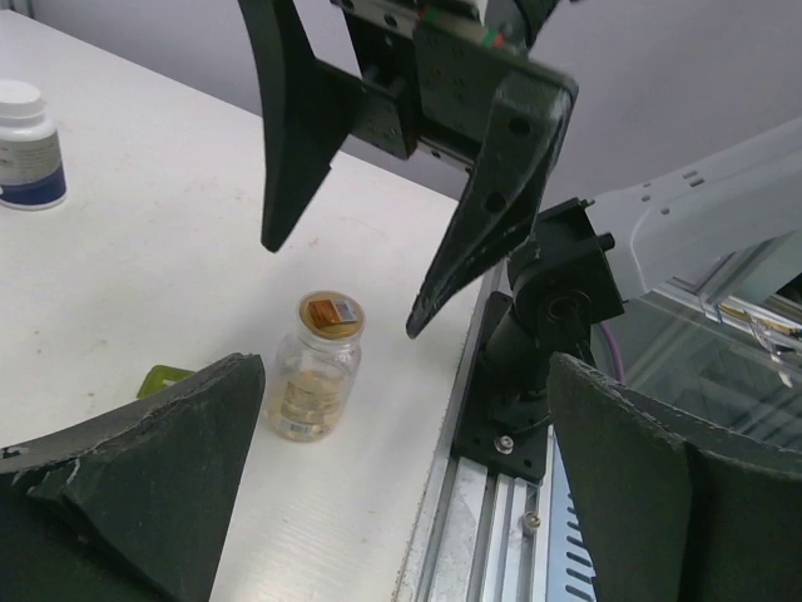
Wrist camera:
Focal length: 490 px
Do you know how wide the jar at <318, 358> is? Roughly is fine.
5 centimetres.
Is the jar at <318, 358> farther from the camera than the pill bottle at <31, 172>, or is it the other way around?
The pill bottle.
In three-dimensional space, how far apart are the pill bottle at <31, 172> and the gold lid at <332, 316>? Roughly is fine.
29 centimetres.
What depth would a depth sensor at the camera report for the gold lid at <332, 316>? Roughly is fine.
27 centimetres.
